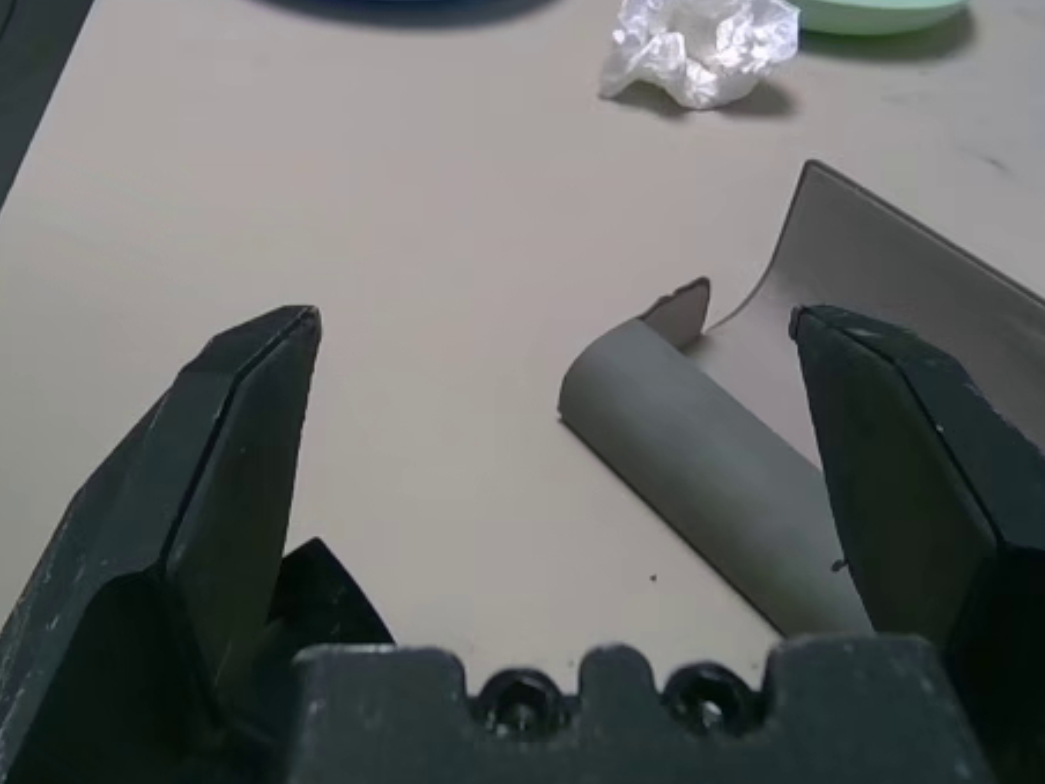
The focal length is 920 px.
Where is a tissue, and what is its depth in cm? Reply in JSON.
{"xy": [697, 35], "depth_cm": 37.0}
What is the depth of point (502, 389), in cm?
23.9
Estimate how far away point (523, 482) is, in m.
0.218
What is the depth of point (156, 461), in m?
0.087
